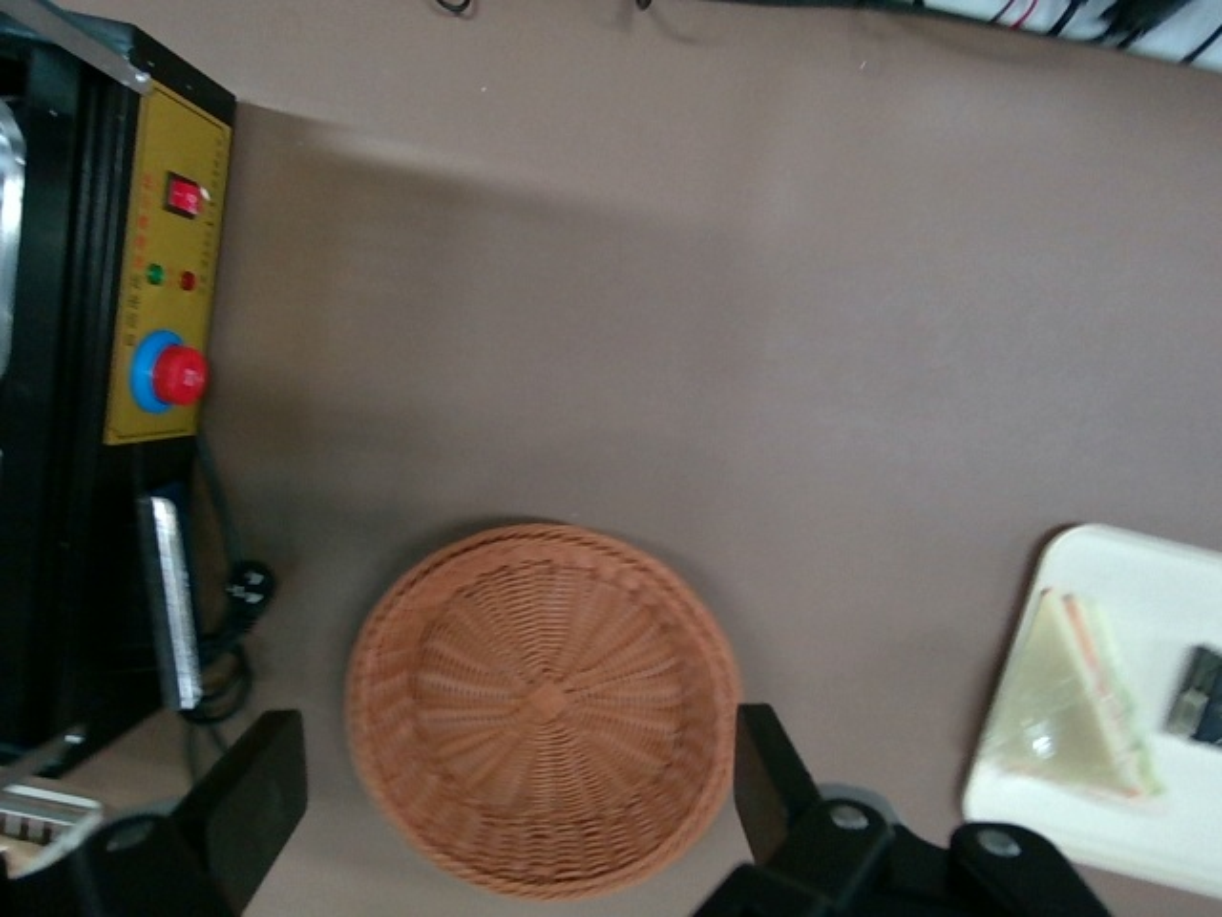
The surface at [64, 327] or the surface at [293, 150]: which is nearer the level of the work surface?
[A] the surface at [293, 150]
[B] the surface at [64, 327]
[A] the surface at [293, 150]

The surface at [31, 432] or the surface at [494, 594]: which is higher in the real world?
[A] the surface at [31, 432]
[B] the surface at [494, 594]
[A] the surface at [31, 432]

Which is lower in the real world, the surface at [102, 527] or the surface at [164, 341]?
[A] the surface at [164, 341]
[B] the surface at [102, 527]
[A] the surface at [164, 341]

